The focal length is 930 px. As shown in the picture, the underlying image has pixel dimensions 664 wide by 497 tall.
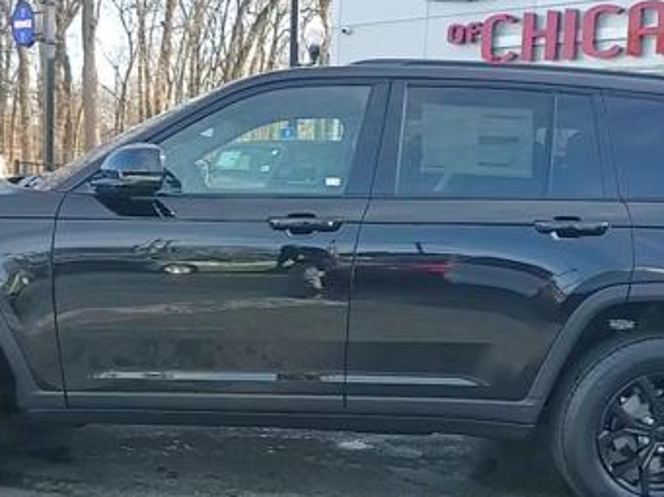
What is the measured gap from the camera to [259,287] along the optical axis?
3.84 meters

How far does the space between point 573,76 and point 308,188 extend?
1257 mm

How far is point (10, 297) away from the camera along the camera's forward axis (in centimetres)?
383

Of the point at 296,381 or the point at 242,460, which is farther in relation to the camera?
the point at 242,460

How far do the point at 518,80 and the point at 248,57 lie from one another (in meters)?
42.9

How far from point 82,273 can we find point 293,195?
3.06ft

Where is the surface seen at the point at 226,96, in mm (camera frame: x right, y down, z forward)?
(-449, -642, 4010)

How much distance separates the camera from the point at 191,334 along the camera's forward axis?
3.86m

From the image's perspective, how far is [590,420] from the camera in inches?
155

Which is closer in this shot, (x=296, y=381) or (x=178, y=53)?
(x=296, y=381)

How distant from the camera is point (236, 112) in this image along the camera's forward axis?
4.01m

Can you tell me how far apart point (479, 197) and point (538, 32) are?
693 inches

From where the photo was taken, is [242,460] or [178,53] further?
[178,53]

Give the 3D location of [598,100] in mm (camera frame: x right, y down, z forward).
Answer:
(1138, -627, 4112)

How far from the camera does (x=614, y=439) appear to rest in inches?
159

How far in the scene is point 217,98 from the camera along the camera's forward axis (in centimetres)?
401

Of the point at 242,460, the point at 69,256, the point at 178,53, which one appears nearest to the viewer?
the point at 69,256

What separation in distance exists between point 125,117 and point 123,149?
51243mm

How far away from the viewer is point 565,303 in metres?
3.88

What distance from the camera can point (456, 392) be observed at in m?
3.95

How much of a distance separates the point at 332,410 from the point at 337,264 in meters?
0.63

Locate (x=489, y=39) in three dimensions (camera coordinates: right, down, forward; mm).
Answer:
(3478, -4586, 21315)

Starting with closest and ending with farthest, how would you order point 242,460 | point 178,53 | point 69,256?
point 69,256 < point 242,460 < point 178,53
